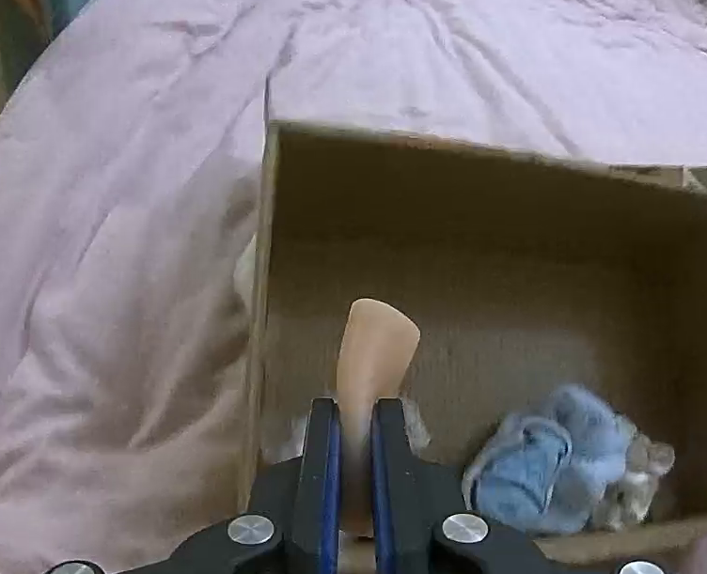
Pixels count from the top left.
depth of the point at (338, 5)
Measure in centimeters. 75.2 cm
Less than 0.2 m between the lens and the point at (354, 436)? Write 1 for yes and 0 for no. 1
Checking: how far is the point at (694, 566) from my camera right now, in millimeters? 276 mm
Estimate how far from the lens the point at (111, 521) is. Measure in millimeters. 258 mm
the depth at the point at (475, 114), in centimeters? 60.4 cm
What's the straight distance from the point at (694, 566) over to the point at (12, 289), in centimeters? 46.0 cm
